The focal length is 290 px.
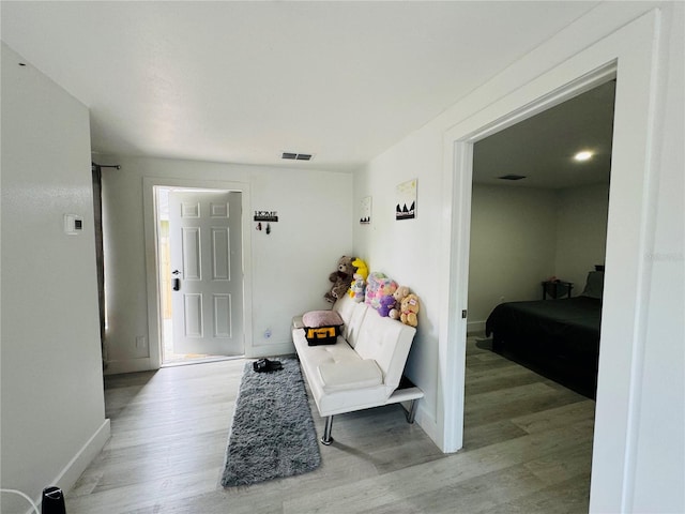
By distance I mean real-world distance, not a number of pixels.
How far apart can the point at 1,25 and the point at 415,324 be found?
105 inches

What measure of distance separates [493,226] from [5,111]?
5234 mm

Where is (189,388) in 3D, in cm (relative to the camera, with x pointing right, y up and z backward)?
(-149, -128, -287)

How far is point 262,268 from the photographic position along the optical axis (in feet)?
11.7

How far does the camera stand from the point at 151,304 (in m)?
3.21

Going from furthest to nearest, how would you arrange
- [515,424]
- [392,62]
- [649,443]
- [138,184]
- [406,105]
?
1. [138,184]
2. [515,424]
3. [406,105]
4. [392,62]
5. [649,443]

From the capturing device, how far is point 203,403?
8.57 ft

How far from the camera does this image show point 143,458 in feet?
6.38

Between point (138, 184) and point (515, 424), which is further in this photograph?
point (138, 184)

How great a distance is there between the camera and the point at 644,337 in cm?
100

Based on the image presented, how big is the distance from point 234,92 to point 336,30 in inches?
31.4

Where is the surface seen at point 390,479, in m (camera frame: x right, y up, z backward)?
(0.29, -1.34, -1.77)

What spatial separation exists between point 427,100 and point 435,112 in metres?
0.21

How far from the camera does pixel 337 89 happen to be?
1.69m

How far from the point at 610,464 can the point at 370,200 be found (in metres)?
2.64

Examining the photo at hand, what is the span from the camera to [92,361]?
1948 mm

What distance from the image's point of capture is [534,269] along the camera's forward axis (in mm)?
5020

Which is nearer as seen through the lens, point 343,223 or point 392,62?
point 392,62

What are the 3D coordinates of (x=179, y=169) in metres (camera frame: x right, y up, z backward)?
(-1.79, 0.96, -3.23)

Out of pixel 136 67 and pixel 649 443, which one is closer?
pixel 649 443

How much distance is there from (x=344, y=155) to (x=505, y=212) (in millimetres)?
3187

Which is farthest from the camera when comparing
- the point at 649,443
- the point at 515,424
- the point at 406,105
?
the point at 515,424

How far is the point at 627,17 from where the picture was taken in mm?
1011
